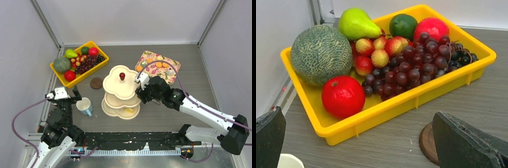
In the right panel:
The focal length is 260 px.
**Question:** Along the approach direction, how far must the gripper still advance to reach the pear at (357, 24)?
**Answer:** 34.5 cm

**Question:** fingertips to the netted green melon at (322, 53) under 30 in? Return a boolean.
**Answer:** true

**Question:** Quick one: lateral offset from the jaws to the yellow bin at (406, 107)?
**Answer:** right 7.7 cm

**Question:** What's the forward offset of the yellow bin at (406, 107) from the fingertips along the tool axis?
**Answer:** 19.4 cm

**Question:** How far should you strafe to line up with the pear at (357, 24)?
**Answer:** left 1.0 cm

